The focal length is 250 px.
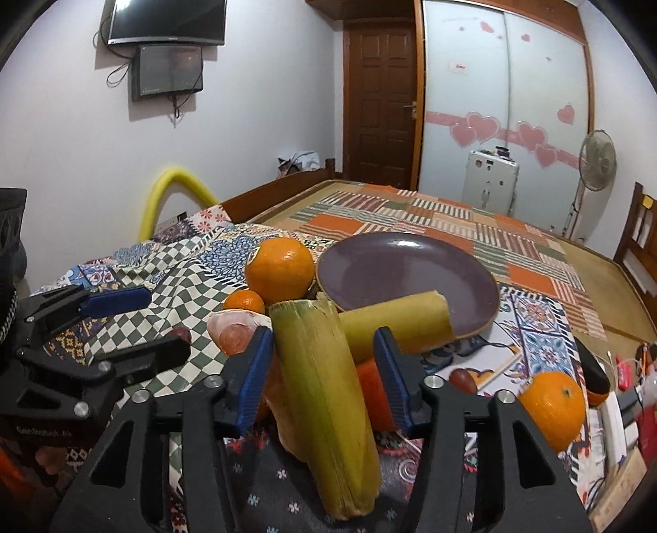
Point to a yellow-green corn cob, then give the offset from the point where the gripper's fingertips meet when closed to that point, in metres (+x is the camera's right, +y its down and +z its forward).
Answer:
[325, 394], offset (0.001, 0.014, -0.032)

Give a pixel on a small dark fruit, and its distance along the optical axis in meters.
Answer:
(464, 379), 0.146 meters

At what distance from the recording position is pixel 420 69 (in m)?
1.36

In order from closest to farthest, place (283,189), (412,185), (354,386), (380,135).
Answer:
(354,386), (283,189), (412,185), (380,135)

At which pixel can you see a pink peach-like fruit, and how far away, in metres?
(234, 332), 0.132 metres

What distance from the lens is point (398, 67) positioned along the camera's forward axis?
185.4cm

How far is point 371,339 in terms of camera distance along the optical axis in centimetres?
14.5

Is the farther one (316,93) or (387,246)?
(316,93)

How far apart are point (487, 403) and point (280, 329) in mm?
91

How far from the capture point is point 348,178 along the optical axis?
2.83m

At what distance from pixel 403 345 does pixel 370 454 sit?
0.223ft

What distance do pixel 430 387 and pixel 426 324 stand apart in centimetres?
7.0

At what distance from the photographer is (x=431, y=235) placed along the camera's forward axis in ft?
2.61

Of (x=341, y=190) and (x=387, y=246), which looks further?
(x=341, y=190)

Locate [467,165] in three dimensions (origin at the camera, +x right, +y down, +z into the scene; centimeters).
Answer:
(97.7, -71.4, 137.7)

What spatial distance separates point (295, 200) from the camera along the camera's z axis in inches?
42.36

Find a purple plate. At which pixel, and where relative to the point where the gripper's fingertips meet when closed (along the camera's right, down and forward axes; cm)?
[406,279], offset (9.1, -2.9, 13.4)

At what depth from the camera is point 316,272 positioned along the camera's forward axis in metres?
0.24

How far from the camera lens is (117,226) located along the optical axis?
896 mm

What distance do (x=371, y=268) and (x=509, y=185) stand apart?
1.59 meters

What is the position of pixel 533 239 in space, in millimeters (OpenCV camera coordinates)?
(931, -143, 819)

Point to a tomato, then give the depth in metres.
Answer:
[371, 386], 0.124 metres
